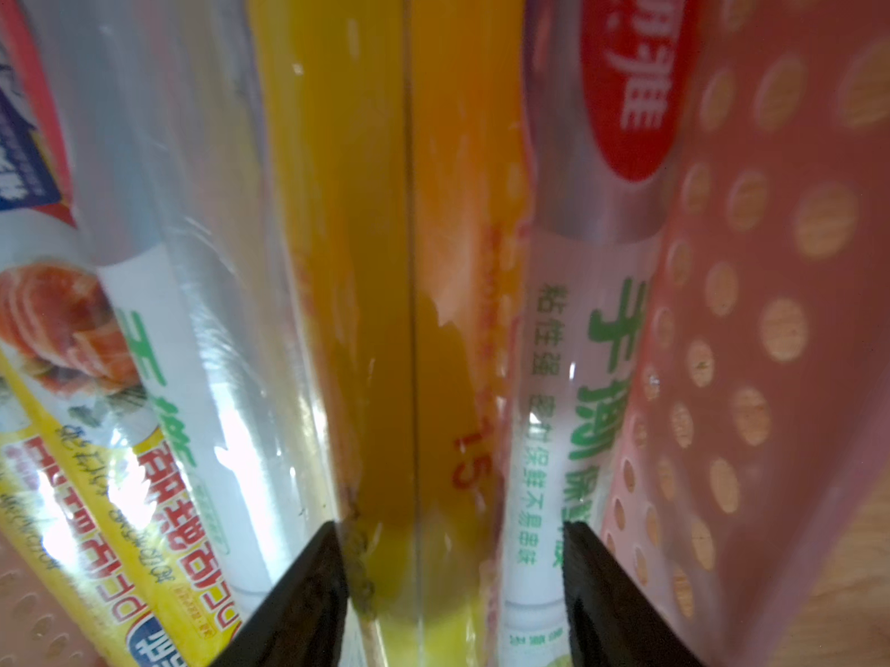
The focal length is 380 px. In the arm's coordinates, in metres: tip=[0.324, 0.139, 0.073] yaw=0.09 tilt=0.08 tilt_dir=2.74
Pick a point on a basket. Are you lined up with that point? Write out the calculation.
Basket: pixel (811, 291)
Spot straight below the gripper: (466, 547)
Offset right in the image ≈ 0.047 m
Offset up in the image ≈ 0.069 m
Image right, in the arm's axes = (cos(yaw), sin(yaw)) = (cos(0.09), sin(0.09)) = (0.996, 0.090)
Image up, in the arm's axes = (-sin(yaw), cos(yaw)) = (-0.090, 0.996)
Move = offset right × image right + offset up × image up = 0.047 × (0.996, 0.090) + 0.069 × (-0.090, 0.996) = (0.041, 0.073) m
Goal = tip + move = (0.324, 0.139) + (0.041, 0.073) = (0.365, 0.212) m
Length of the move = √(0.041² + 0.073²) = 0.084 m
Lined up (within 0.02 m)? 0.084 ≥ 0.02, so no
